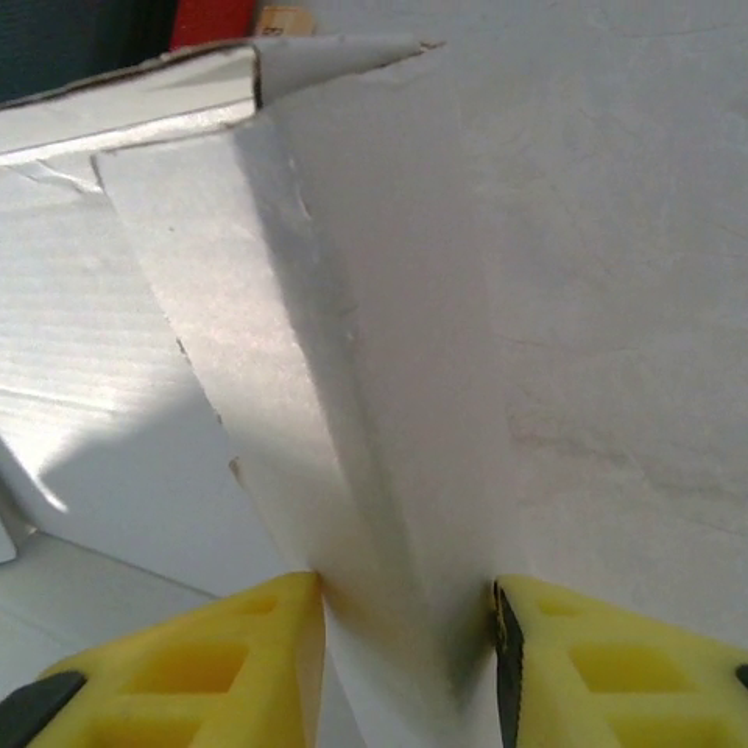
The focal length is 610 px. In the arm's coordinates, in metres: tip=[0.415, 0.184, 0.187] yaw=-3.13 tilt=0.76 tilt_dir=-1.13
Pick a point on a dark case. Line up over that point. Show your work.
Dark case: at (33, 47)
Spot straight below the gripper: (407, 607)
Error right in the picture ~ -0.264 m
Error up in the picture ~ 0.273 m
Picture right, in the arm's axes = (cos(yaw), sin(yaw)) = (cos(-3.13), sin(-3.13)) = (-1.000, -0.012)
Picture up, in the arm's axes = (-sin(yaw), cos(yaw)) = (0.012, -1.000)
Move = error right * picture right + error up * picture up = -0.264 * (-1.000, -0.012) + 0.273 * (0.012, -1.000) = (0.267, -0.270) m
Goal = tip + move = (0.415, 0.184) + (0.267, -0.270) = (0.682, -0.086) m
Length of the move = sqrt(0.267**2 + (-0.270)**2) = 0.380 m
Already lined up (within 0.02 m)? 0.380 >= 0.02, so no
